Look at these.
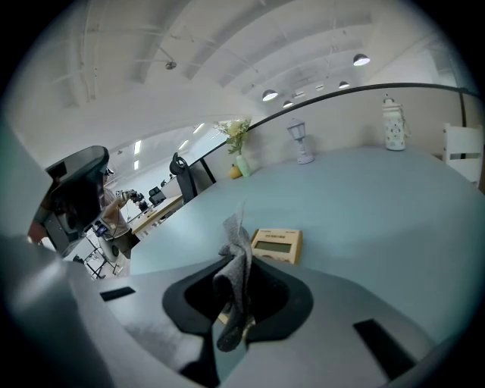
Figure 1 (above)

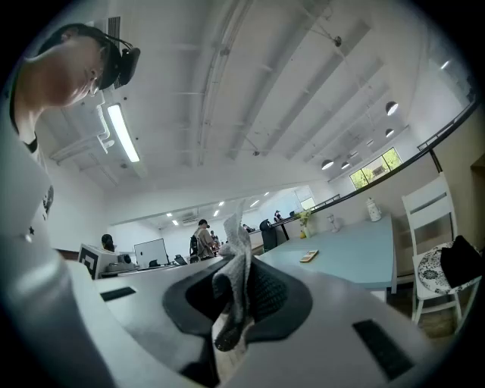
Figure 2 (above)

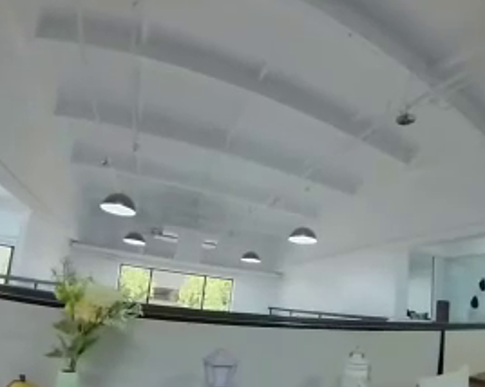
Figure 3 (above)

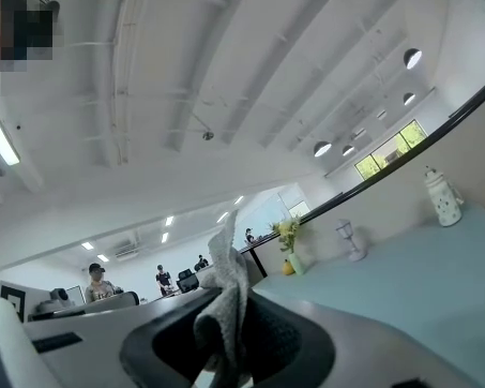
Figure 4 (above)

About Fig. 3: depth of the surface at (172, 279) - 537 cm
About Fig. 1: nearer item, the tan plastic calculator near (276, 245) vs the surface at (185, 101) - the tan plastic calculator near (276, 245)
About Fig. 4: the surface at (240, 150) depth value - 441 cm
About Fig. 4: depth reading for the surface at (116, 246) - 439 cm
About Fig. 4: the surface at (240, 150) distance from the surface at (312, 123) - 266 cm
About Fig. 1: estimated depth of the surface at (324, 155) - 42 cm
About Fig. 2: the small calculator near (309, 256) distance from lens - 63 cm
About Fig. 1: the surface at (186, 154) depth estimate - 570 cm
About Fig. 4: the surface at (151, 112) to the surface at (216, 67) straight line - 126 cm
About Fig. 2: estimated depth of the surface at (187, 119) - 200 cm
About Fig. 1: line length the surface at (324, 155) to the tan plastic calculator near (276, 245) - 49 cm
